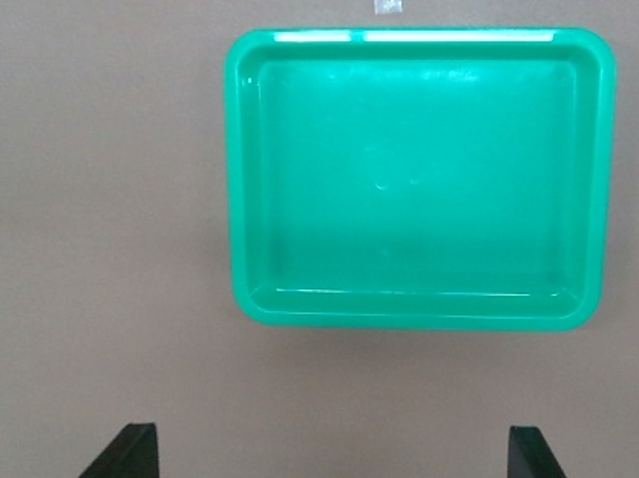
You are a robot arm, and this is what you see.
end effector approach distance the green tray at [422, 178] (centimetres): 38.5
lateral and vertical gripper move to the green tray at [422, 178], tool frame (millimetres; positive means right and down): 55, -62
